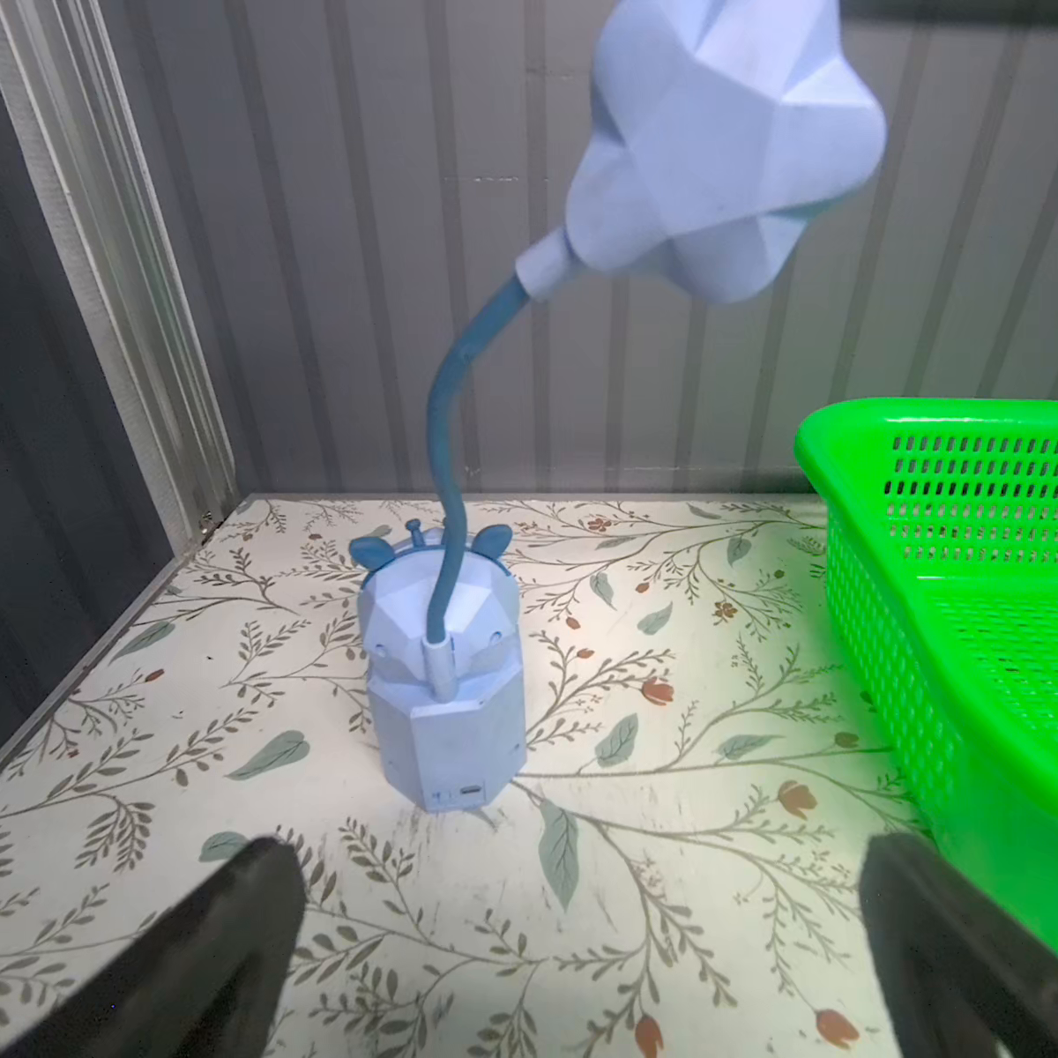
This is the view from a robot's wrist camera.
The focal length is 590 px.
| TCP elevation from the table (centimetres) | 12.1 |
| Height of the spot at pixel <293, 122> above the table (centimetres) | 21.8 |
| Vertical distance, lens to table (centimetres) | 21.5 |
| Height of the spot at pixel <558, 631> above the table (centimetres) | 0.0 |
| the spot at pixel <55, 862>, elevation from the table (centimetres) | 0.0 |
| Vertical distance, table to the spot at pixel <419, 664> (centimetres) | 7.1 |
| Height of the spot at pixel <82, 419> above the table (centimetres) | 7.5 |
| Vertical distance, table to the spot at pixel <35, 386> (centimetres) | 10.1 |
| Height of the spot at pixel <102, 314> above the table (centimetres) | 12.4 |
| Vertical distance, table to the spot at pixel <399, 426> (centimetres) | 3.5 |
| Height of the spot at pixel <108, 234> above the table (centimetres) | 16.4 |
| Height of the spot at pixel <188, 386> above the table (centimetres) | 7.0 |
